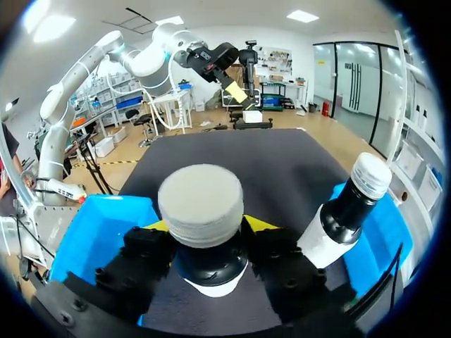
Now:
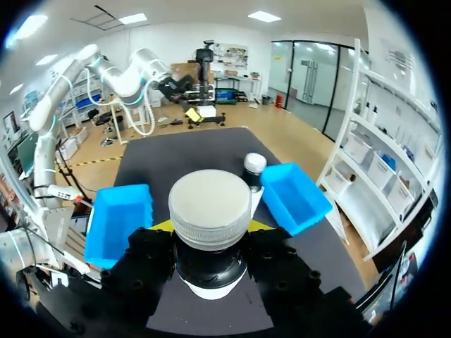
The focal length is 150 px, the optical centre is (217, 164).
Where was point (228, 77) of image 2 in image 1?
[274, 82]
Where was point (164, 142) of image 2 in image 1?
[198, 140]
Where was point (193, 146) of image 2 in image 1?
[235, 146]
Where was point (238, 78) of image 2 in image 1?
[284, 83]
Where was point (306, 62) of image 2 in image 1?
[349, 65]
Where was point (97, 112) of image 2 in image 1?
[137, 112]
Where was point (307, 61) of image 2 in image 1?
[351, 64]
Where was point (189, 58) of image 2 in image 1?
hidden
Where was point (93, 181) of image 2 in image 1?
[125, 180]
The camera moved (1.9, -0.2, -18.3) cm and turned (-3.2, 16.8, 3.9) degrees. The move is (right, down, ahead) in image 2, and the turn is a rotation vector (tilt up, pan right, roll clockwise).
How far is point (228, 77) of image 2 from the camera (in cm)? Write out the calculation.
Match in image 1: (274, 82)
Lens distortion: too large to triangulate
Depth ≈ 387.4 cm
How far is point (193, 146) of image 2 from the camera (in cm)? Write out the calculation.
Match in image 1: (235, 146)
Lens distortion: small
With the camera's turn undone = (235, 146) rotated by (3.2, -16.8, -3.9) degrees = (189, 137)
Disparity in y = 137 − 146 = -9 px, too small to triangulate
Depth ≈ 67.6 cm
